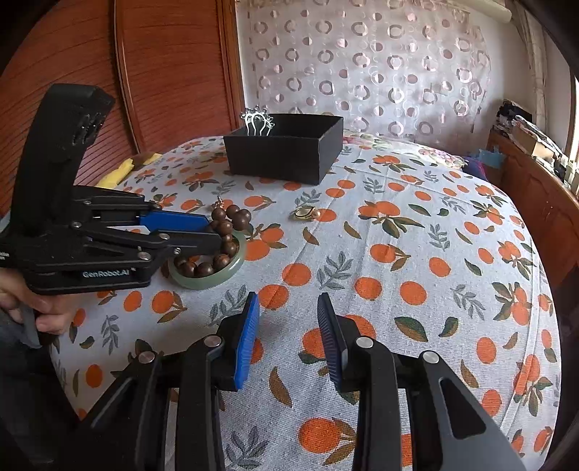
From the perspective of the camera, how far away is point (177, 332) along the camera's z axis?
132mm

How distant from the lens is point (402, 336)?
0.12 meters

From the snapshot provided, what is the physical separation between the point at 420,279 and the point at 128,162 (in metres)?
0.73

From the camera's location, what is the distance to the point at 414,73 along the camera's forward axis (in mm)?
1246

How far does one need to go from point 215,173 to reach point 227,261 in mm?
190

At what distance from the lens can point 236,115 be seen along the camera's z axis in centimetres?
129.2

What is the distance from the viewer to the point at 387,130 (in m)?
1.74

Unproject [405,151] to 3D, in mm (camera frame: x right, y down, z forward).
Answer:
(628, -497, 1007)

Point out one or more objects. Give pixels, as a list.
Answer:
- pale green jade bangle (208, 279)

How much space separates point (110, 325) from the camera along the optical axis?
5.23 inches

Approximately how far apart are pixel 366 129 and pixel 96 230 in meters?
2.21

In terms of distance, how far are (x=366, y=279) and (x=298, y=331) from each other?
0.205 feet

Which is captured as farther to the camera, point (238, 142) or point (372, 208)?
point (238, 142)

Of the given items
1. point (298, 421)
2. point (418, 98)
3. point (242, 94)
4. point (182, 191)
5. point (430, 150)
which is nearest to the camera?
point (298, 421)

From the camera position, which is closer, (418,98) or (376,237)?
(376,237)

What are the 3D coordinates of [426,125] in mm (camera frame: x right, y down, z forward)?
(1248, -1079, 1520)

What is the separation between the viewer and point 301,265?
168 millimetres

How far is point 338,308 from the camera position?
0.14 meters
